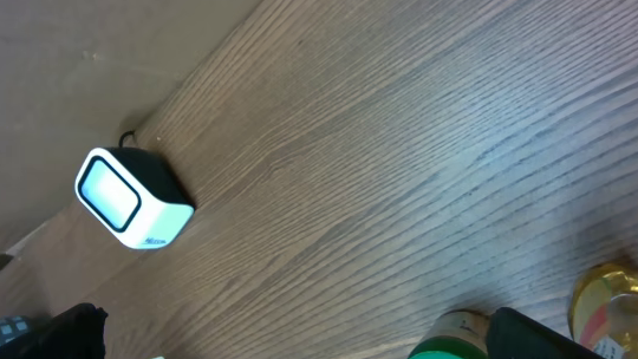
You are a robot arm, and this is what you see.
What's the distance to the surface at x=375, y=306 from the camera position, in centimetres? Approximately 35.6 cm
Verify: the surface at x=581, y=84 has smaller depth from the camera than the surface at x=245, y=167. Yes
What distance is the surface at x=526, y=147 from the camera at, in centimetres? Approximately 29.1 cm
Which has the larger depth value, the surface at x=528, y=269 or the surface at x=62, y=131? The surface at x=62, y=131
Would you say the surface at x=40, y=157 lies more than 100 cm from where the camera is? No
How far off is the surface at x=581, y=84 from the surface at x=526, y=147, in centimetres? Approximately 5.4 cm
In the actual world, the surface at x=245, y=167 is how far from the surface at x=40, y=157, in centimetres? Approximately 31.4 cm
